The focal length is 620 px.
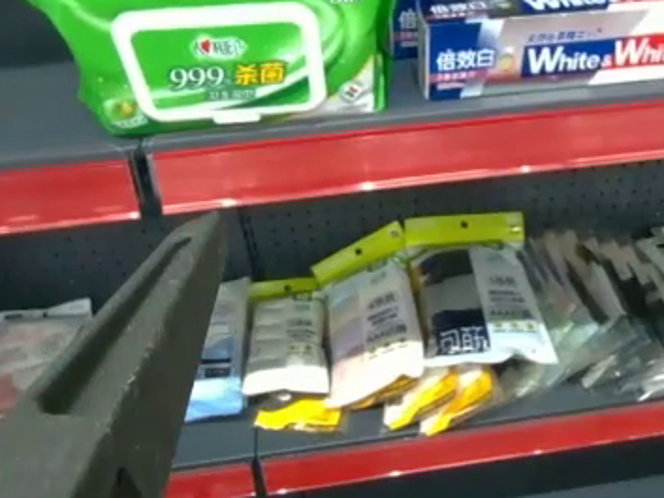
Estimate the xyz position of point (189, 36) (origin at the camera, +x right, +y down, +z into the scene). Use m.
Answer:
(-0.081, -0.121, 0.366)

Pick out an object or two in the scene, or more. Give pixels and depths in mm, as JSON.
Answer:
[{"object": "green wet-wipe pack", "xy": [219, 23], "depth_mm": 361}]

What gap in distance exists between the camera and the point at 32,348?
0.78 metres

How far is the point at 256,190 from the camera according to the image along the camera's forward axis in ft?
1.38

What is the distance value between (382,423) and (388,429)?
11mm

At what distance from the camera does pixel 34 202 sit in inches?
16.67

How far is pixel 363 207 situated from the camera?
32.66 inches

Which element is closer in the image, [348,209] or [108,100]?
[108,100]

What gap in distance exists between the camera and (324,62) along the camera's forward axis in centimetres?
38.3

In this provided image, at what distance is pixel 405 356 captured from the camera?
674 mm

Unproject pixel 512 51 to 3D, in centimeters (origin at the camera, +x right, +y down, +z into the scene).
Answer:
(12.0, -13.2, 40.4)

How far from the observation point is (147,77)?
38.6cm

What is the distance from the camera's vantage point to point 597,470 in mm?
986

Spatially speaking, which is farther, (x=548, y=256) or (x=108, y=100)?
(x=548, y=256)

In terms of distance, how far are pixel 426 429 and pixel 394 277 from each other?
181 mm

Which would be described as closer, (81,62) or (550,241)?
(81,62)

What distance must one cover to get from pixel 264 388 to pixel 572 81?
473mm

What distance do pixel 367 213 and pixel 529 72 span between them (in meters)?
0.43
